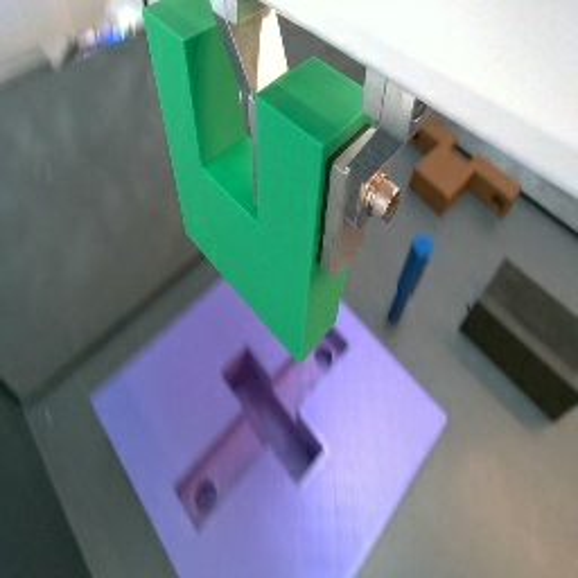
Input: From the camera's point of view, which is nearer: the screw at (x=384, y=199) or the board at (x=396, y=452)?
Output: screw
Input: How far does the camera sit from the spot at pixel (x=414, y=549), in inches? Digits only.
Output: 12.6
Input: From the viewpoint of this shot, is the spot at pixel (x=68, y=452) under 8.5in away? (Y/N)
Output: N.
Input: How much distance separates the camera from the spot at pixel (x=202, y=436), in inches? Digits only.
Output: 12.0
